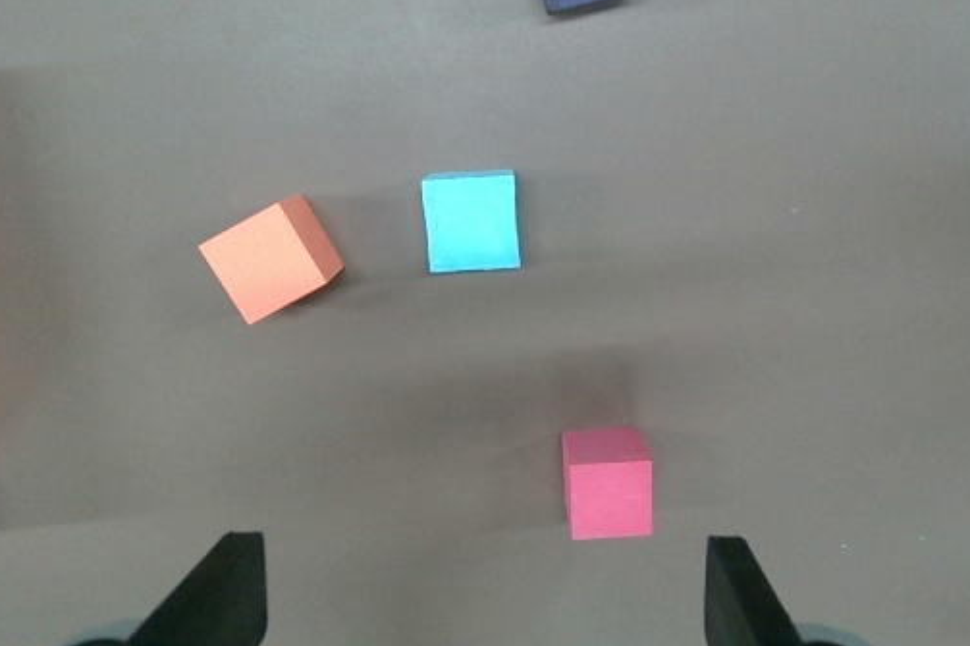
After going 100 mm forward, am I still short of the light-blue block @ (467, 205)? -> Yes.
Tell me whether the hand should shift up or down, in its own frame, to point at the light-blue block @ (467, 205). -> Up.
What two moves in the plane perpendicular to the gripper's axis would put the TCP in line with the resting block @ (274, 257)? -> 155 mm to the left / 43 mm up.
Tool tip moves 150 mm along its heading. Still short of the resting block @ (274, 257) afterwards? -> Yes.
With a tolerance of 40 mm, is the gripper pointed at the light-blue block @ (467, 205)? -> No.
